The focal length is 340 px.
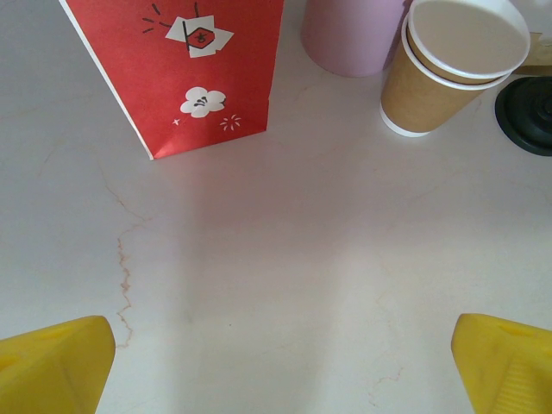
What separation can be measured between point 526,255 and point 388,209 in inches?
5.07

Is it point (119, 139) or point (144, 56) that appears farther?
point (119, 139)

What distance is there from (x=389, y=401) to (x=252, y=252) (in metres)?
0.155

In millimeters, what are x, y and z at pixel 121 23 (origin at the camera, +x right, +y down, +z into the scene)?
(-79, -93, 170)

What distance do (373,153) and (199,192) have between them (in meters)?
0.166

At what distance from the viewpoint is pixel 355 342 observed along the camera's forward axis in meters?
0.267

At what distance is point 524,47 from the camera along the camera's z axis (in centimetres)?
23.9

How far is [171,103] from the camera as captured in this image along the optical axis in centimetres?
24.5

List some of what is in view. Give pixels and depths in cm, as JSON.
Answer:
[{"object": "lidless tan paper cup", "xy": [448, 73], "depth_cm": 23.2}]

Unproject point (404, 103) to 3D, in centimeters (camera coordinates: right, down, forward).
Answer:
(11.0, -8.8, 28.9)

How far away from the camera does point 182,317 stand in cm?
26.5

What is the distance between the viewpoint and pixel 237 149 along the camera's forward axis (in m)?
0.314

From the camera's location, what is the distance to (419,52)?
23.7 centimetres

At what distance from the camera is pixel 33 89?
0.320 meters

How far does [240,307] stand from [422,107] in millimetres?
220

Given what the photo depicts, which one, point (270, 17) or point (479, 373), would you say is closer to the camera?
point (479, 373)

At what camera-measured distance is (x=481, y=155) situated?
32.8 centimetres

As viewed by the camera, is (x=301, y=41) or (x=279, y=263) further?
(x=301, y=41)
